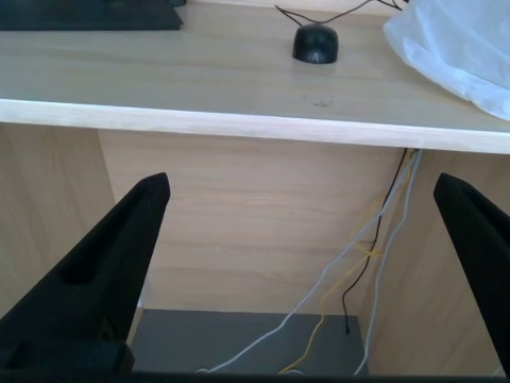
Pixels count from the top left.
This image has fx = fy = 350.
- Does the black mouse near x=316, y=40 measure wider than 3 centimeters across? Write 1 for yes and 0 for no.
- 1
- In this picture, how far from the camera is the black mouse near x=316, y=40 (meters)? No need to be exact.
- Approximately 0.38 meters.
